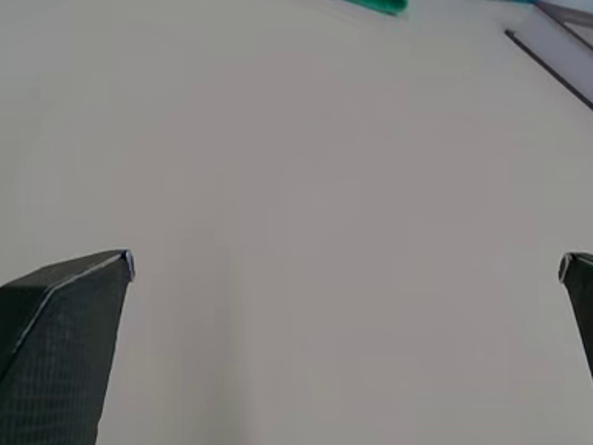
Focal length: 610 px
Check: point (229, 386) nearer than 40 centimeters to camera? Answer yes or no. yes
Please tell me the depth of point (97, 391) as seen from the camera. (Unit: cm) 8.6
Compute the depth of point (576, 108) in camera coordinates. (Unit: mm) 475
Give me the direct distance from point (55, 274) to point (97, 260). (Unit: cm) 1.2
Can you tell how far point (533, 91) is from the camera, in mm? 470
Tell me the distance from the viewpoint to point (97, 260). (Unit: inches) 3.6
